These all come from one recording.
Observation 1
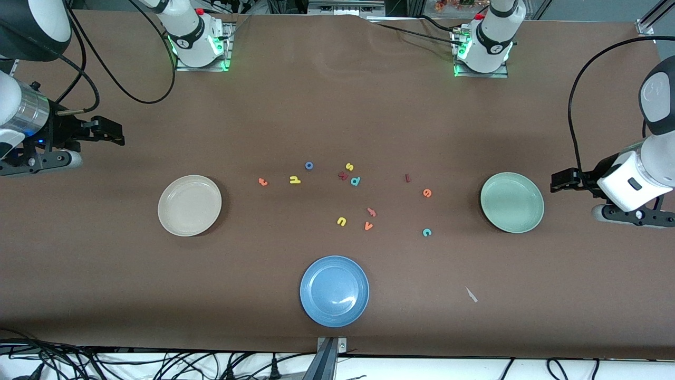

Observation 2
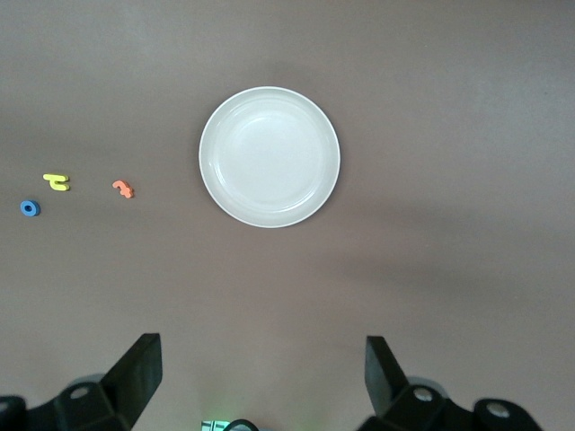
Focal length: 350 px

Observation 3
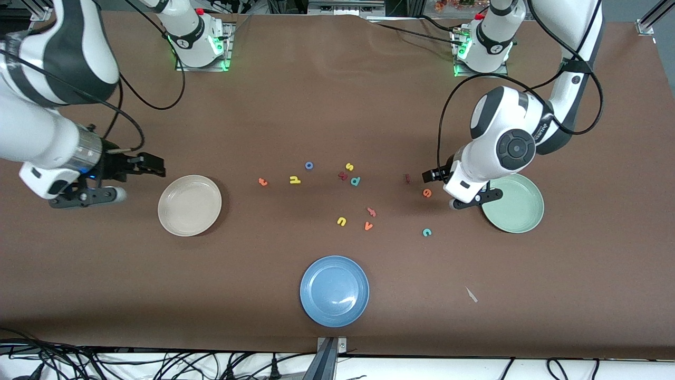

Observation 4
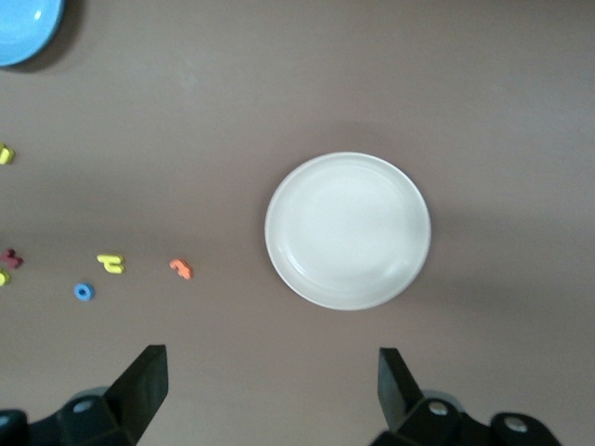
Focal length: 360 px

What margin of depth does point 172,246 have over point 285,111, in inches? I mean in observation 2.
3in
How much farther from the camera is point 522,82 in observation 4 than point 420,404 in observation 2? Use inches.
12in
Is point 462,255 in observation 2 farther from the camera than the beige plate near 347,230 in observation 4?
yes
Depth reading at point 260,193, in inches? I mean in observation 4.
18in
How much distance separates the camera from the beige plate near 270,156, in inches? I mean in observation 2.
20in
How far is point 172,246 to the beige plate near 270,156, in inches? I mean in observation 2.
9in
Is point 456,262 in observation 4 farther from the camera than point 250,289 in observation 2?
no
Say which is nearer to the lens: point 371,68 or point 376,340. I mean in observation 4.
point 371,68
